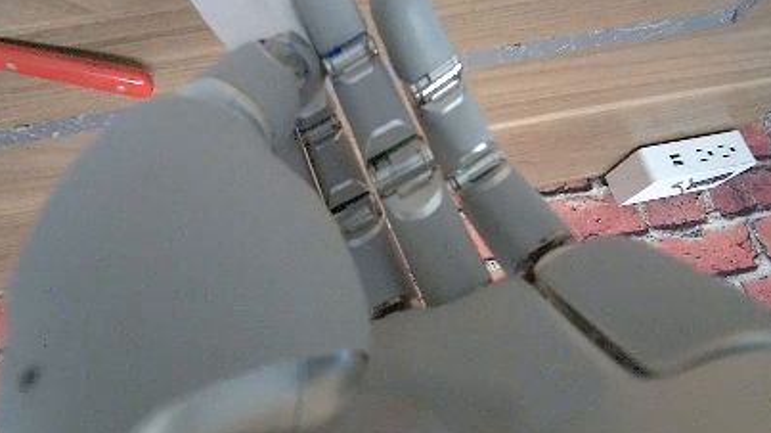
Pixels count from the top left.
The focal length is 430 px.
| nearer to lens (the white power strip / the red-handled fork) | red-handled fork |
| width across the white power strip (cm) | 6.6 |
